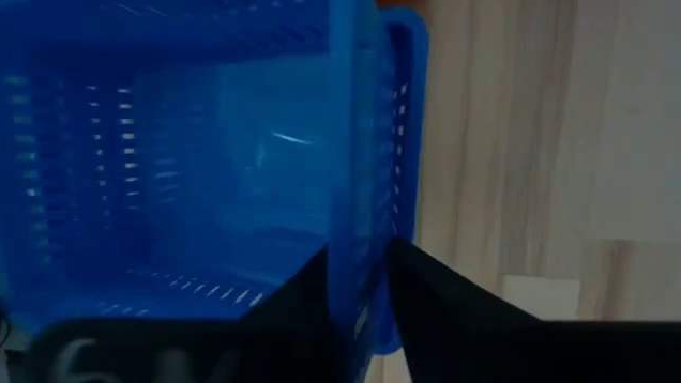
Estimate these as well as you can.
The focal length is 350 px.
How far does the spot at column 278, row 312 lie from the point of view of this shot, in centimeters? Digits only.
6.0
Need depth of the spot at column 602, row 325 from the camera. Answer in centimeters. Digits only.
3.6
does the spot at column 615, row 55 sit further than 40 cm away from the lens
No
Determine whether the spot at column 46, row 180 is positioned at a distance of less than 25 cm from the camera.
Yes
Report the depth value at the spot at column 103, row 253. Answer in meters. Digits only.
0.163
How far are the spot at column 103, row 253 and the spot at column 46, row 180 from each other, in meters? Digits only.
0.041
